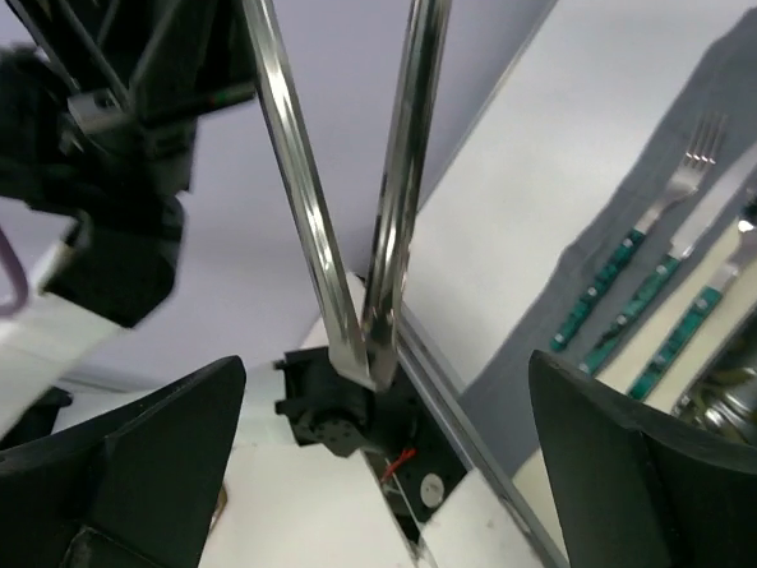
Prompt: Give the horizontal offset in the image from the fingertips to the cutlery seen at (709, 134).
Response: The TCP must translate sideways to align with the cutlery seen at (709, 134), by 235 mm to the right.

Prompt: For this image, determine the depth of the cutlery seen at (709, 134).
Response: Measured from the camera, the cutlery seen at (709, 134) is 374 mm away.

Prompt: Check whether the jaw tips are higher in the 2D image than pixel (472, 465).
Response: Yes.

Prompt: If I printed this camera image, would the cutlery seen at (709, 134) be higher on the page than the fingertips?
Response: Yes.

